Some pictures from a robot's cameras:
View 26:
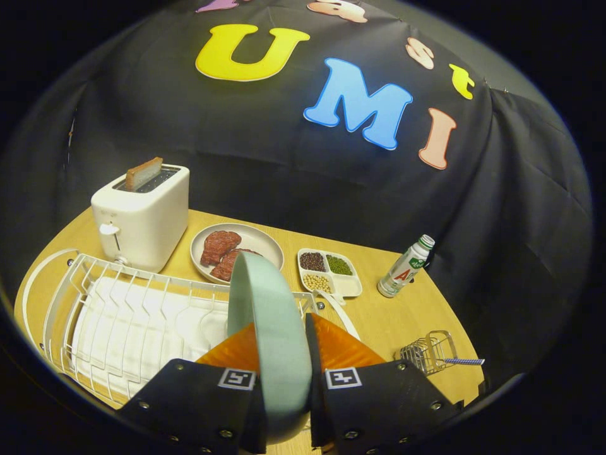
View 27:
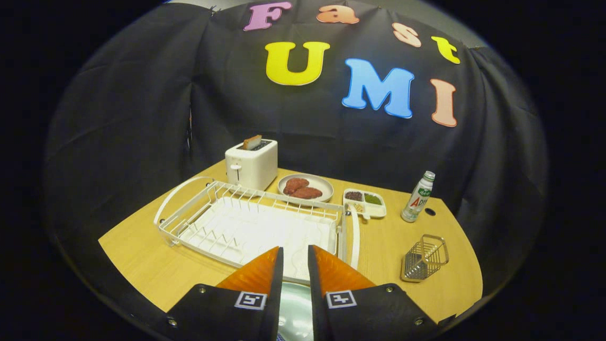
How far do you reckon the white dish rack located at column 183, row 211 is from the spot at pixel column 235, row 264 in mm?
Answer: roughly 219 millimetres
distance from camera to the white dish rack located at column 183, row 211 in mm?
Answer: roughly 355 millimetres
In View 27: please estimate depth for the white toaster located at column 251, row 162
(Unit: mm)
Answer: roughly 489 millimetres
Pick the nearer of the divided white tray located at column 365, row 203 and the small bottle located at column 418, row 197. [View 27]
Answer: the small bottle
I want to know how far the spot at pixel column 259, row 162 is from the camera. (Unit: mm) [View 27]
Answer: roughly 518 millimetres
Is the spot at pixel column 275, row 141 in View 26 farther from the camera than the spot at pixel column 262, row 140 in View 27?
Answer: no
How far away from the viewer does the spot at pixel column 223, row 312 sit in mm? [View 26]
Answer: roughly 292 millimetres
